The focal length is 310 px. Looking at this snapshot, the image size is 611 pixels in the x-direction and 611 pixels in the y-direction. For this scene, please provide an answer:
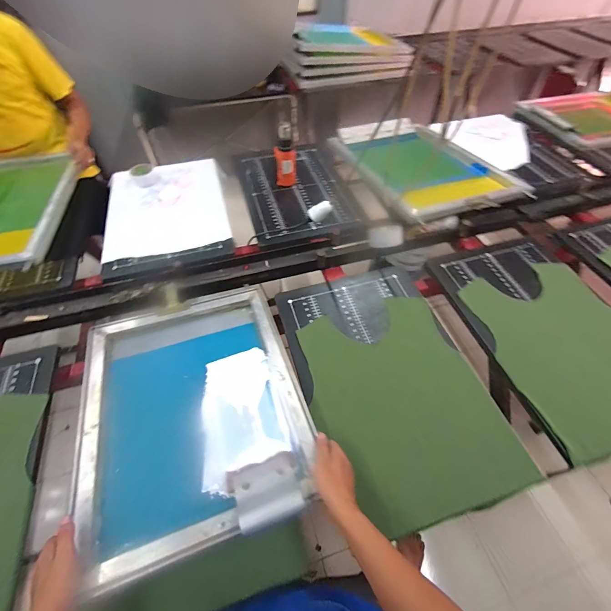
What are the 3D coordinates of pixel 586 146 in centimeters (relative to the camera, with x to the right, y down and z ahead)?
(114.6, -64.8, 126.6)

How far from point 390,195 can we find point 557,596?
1431 millimetres

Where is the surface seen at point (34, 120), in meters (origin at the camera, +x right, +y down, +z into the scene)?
(-1.013, -0.690, 1.150)

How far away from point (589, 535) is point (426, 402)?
3.484 feet

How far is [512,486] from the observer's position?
61.6 centimetres

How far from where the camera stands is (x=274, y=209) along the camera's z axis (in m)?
1.08

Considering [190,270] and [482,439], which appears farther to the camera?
[190,270]

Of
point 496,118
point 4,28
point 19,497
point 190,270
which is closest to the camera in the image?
point 19,497

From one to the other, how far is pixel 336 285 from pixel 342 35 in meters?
1.47

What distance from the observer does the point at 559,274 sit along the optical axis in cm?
85.2

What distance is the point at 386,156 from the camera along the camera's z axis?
1171mm

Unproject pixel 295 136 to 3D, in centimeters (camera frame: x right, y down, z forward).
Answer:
(-6.6, -112.9, 206.6)

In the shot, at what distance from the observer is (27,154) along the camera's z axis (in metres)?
1.19

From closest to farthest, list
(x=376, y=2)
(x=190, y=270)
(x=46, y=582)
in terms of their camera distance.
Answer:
1. (x=46, y=582)
2. (x=190, y=270)
3. (x=376, y=2)

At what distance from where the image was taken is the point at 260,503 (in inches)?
19.49

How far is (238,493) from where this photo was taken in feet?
1.68

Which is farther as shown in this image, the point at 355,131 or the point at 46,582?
the point at 355,131

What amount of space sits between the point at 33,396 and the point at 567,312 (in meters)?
1.27

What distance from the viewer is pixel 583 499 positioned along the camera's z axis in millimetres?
1165

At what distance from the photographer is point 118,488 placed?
546 mm

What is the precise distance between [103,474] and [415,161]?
130.1 cm

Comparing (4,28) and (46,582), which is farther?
(4,28)

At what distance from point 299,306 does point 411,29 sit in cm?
207.4
